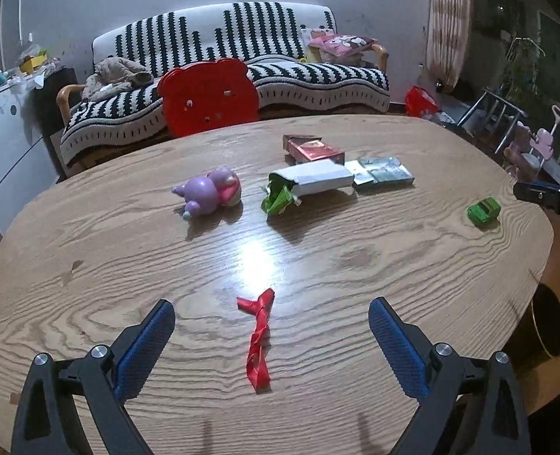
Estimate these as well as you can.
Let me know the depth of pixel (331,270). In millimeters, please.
212 mm.
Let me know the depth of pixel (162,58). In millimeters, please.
1008 mm.
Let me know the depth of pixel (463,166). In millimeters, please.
382 mm.
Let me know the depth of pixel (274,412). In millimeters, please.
126 mm.
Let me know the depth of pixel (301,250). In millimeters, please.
229 mm.
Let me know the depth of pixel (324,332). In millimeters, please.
170 mm.
